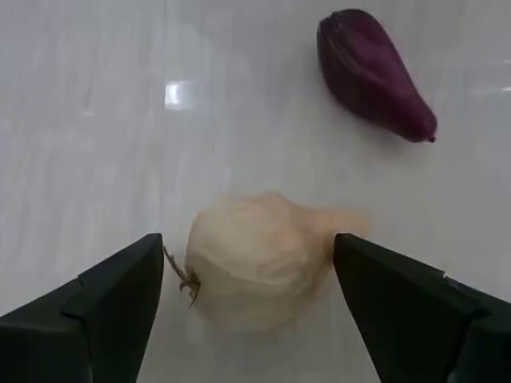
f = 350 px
Prompt: Specify the displacement of the fingertips to the small purple eggplant, resolved along the gripper's left-right, up-down and forward-back axes.
Options: right 4.5 cm, down 5.5 cm, forward 3.3 cm | left 4.5 cm, down 5.5 cm, forward 3.3 cm | left 4.5 cm, up 5.5 cm, forward 3.3 cm | right 4.5 cm, up 5.5 cm, forward 3.3 cm
Response: right 4.5 cm, up 5.5 cm, forward 3.3 cm

Prompt: Please report the distance between the fingertips and the cream garlic bulb.
Response: 1.2 cm

